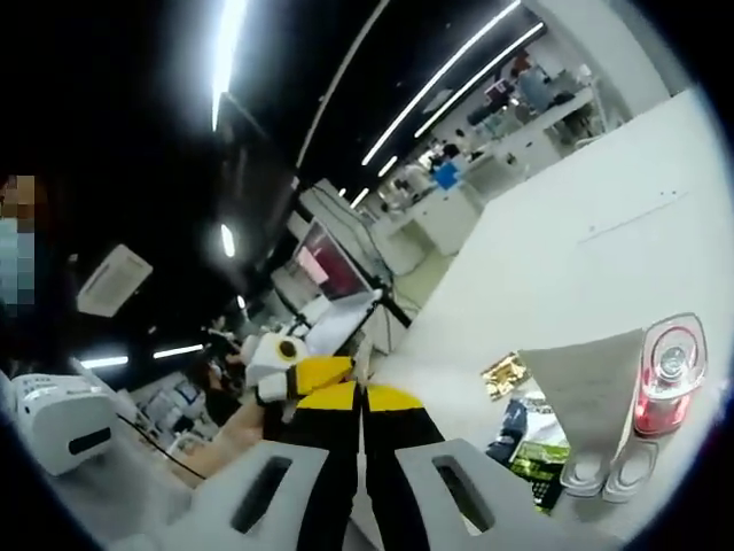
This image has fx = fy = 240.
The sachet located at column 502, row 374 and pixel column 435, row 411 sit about 0.12 m from each other.
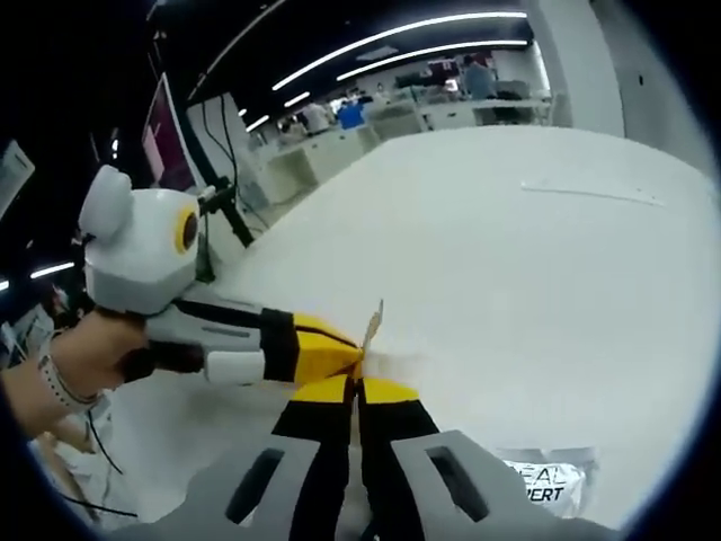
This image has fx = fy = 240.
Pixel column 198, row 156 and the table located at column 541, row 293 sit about 0.64 m from each other.
